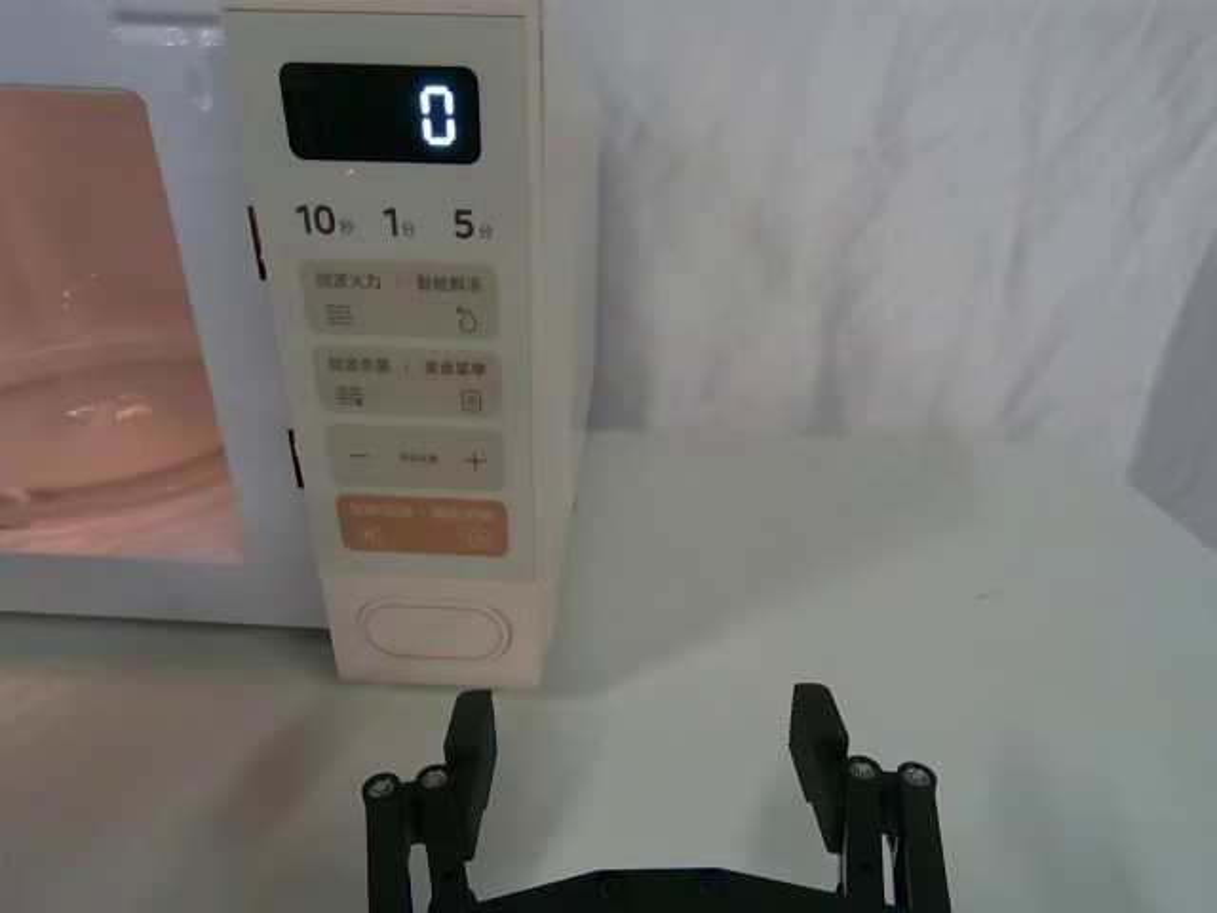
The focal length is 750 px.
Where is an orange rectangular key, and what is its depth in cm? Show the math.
Pixel: (423, 524)
Opposite edges: (338, 522), (505, 528)
Apparent span = sqrt((505 - 338)^2 + (528 - 522)^2) = 167 px
Physical span: about 5.9 cm
Depth = focal length * physical span / apparent span = 750 * 5.9 / 167 = 26.5 cm
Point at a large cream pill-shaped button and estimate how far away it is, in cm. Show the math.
Pixel: (434, 628)
Opposite edges: (357, 627), (509, 634)
Apparent span = sqrt((509 - 357)^2 + (634 - 627)^2) = 152 px
Physical span: about 5.8 cm
Depth = focal length * physical span / apparent span = 750 * 5.8 / 152 = 28.6 cm
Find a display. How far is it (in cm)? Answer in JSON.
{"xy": [381, 115], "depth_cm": 20.0}
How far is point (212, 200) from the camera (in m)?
0.213
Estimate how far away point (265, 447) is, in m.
0.249
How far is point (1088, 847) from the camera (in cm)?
25.2
